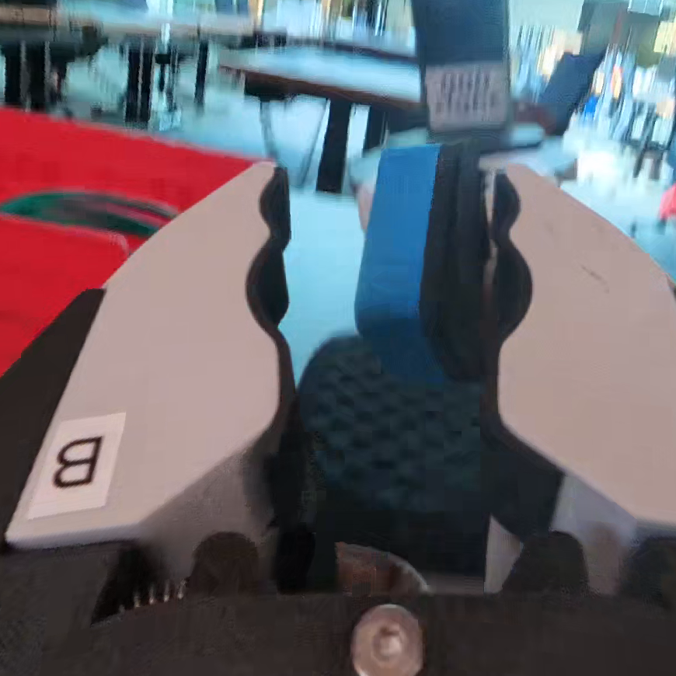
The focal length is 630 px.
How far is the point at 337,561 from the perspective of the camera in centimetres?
27.3

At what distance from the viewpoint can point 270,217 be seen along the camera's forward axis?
0.109 meters

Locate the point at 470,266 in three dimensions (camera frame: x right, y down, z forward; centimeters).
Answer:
(3.1, -1.8, 14.2)

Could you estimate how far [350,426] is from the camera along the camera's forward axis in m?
0.332

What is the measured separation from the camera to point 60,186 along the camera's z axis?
1.656 feet

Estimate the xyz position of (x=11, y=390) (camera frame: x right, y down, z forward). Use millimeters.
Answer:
(-39, 5, 83)

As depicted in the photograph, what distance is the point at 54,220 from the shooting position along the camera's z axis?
0.367 m

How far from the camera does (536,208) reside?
0.339 feet

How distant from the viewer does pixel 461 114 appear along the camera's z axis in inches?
11.54

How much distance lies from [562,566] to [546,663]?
0.034 ft

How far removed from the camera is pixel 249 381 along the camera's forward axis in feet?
0.266

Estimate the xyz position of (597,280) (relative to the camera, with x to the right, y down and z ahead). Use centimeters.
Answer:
(3.9, -0.9, 9.0)

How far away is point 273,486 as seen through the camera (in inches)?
3.06
